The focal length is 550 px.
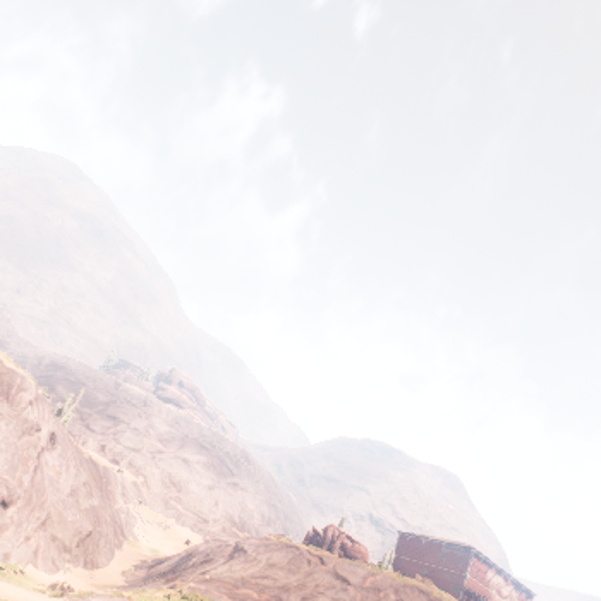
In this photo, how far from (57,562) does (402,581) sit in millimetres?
19270

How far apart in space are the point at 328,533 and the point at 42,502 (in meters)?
18.2

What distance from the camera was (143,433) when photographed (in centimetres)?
6352

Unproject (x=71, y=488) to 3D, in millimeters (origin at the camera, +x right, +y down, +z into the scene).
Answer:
(-14888, 12432, 34854)

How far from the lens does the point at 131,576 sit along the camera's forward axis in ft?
112

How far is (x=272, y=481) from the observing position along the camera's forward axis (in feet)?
233

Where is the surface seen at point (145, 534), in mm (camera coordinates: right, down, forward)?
(-12831, 19610, 43986)

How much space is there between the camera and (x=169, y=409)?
6953 centimetres

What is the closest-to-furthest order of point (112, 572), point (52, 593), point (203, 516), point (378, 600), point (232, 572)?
1. point (52, 593)
2. point (378, 600)
3. point (232, 572)
4. point (112, 572)
5. point (203, 516)

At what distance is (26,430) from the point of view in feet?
107

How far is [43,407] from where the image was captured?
119ft

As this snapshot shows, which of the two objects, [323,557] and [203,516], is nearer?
[323,557]

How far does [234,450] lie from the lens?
6916cm

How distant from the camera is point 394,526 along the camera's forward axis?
7729 centimetres

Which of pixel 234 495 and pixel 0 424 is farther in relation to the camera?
pixel 234 495

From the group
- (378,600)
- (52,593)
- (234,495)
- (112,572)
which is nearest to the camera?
(52,593)

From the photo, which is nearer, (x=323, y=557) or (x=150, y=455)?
(x=323, y=557)

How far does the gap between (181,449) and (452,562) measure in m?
33.8

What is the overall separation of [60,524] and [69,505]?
2119 millimetres

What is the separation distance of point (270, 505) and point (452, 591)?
2923 cm

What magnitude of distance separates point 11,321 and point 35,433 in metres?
51.2

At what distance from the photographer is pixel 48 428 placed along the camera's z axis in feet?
118

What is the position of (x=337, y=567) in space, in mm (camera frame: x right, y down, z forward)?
(2116, 15581, 30571)
